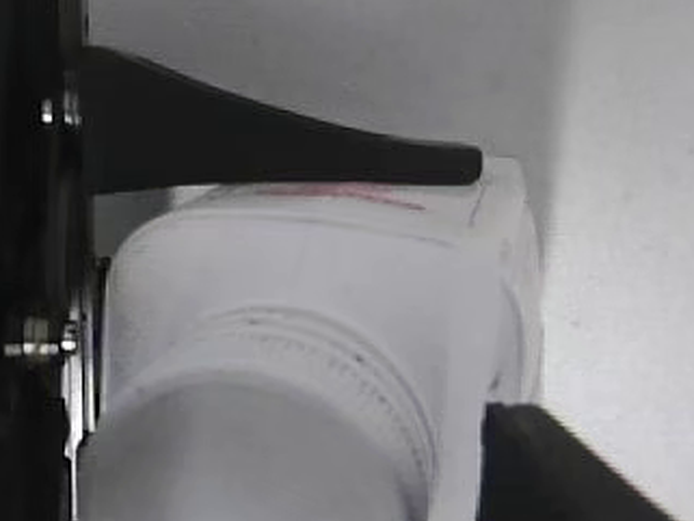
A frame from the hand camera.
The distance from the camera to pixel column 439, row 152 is 8 in.
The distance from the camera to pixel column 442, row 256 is 5 in.
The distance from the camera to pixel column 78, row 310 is 7 in.
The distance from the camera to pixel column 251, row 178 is 7 in.
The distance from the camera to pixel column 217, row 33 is 9 in.
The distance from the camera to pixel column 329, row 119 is 9 in.
